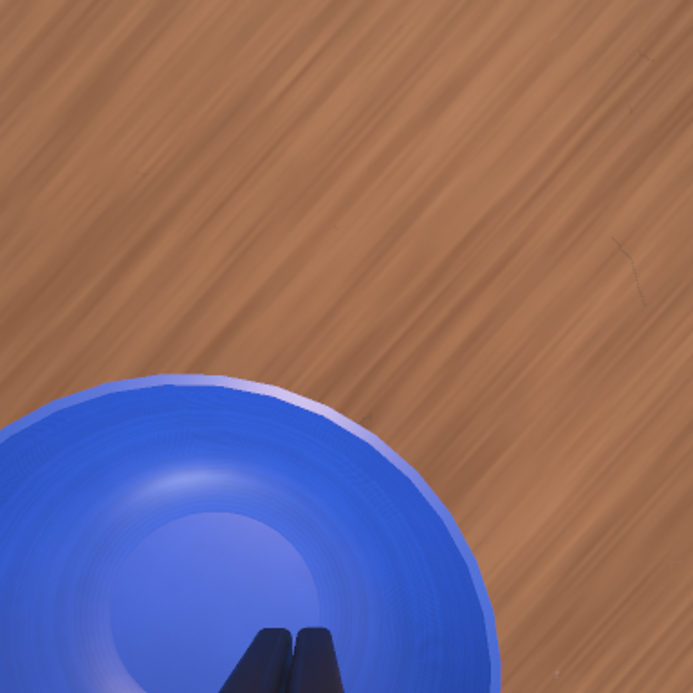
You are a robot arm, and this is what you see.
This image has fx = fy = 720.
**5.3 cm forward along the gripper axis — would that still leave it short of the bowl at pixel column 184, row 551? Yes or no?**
Yes.

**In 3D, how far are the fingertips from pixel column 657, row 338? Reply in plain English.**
The gap from the gripper tips to pixel column 657, row 338 is around 18 cm.

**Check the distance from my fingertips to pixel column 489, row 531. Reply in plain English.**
Distance from the fingertips to pixel column 489, row 531: 14 cm.

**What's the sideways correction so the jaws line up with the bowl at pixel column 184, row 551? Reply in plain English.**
The left-right offset of the bowl at pixel column 184, row 551 with respect to the end effector is 5 cm to the left.

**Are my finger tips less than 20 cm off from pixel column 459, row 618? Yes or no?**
Yes.

